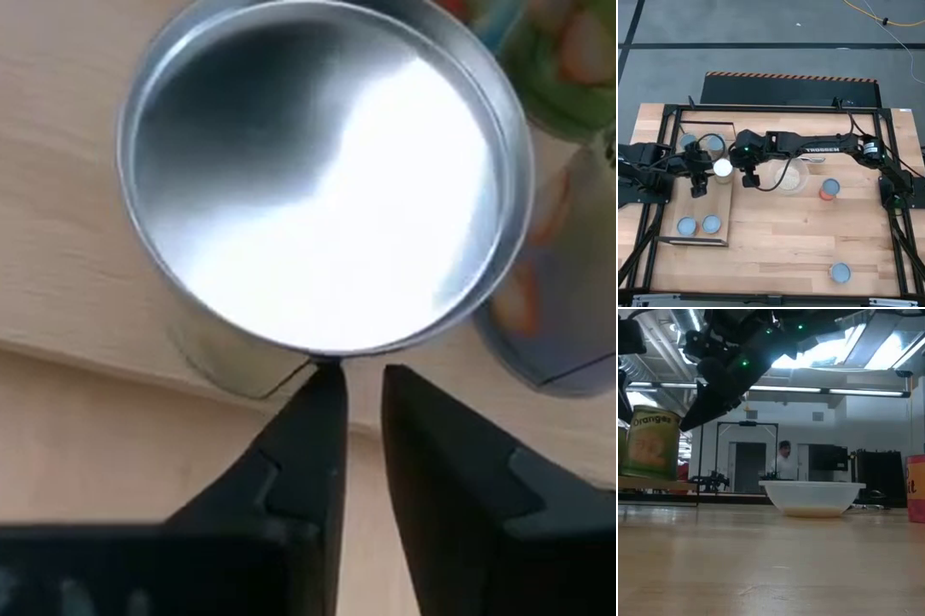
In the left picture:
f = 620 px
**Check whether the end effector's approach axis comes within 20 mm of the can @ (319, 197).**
Nope

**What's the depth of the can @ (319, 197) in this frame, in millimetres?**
Roughly 102 mm from the viewpoint.

